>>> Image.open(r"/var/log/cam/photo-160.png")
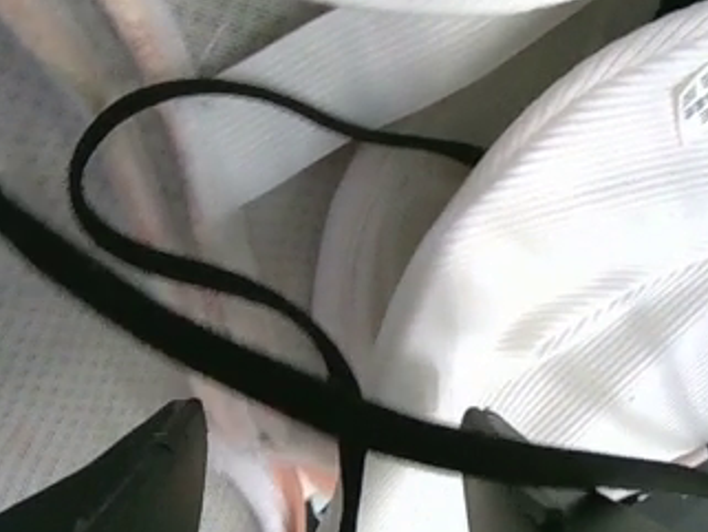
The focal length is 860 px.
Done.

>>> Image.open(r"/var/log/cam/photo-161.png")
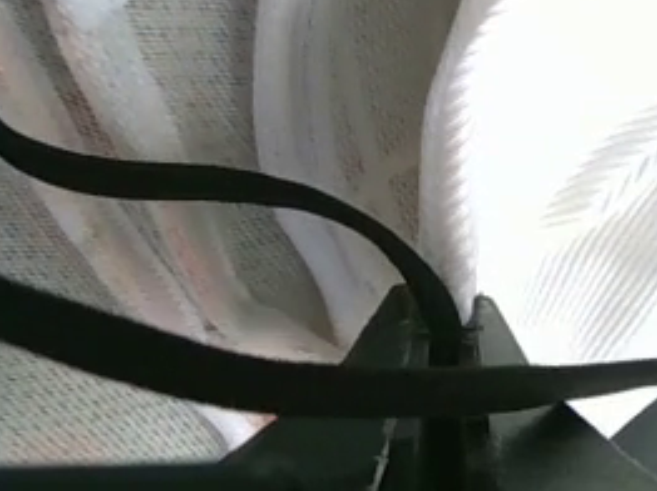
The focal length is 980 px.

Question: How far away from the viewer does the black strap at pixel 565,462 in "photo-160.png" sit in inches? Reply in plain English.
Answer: From where the picture was taken, the black strap at pixel 565,462 in "photo-160.png" is about 4.4 inches away.

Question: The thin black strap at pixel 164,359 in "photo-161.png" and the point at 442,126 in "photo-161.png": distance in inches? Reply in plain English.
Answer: The point at 442,126 in "photo-161.png" lies at a distance from the thin black strap at pixel 164,359 in "photo-161.png" of about 2.3 inches.

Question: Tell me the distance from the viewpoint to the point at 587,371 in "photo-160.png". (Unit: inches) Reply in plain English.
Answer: The depth of the point at 587,371 in "photo-160.png" is 7.5 inches.

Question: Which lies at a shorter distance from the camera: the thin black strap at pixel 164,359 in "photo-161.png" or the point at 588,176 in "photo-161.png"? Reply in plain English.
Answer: Of the two, the thin black strap at pixel 164,359 in "photo-161.png" and the point at 588,176 in "photo-161.png", the one nearest the camera is the thin black strap at pixel 164,359 in "photo-161.png".

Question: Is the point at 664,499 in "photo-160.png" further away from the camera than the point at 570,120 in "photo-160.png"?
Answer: Yep

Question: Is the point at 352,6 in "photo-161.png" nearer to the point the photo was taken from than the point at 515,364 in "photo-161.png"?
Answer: Nope

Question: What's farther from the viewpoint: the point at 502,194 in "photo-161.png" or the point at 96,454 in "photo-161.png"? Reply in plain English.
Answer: Of the point at 502,194 in "photo-161.png" and the point at 96,454 in "photo-161.png", the more remote from the camera is the point at 96,454 in "photo-161.png".

